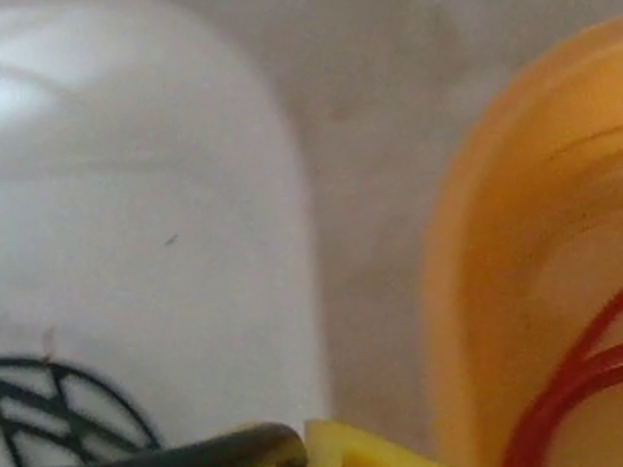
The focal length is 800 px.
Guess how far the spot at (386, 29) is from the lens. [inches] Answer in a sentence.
Measured from the camera, the spot at (386, 29) is 8.2 inches away.

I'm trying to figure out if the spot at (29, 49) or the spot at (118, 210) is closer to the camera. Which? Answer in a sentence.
Checking the spot at (29, 49) against the spot at (118, 210), the one with less depth is the spot at (29, 49).

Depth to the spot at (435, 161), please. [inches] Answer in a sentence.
The depth at the spot at (435, 161) is 7.9 inches.

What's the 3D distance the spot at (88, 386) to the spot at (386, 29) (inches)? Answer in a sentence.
Measured point to point, the spot at (88, 386) and the spot at (386, 29) are 4.7 inches apart.

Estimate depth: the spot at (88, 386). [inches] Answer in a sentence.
Judging by eye, the spot at (88, 386) is 7.7 inches from the camera.

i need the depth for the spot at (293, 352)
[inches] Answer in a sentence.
The spot at (293, 352) is at a depth of 7.5 inches.

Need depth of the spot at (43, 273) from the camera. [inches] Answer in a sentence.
From the viewpoint of this photo, the spot at (43, 273) is 8.0 inches away.

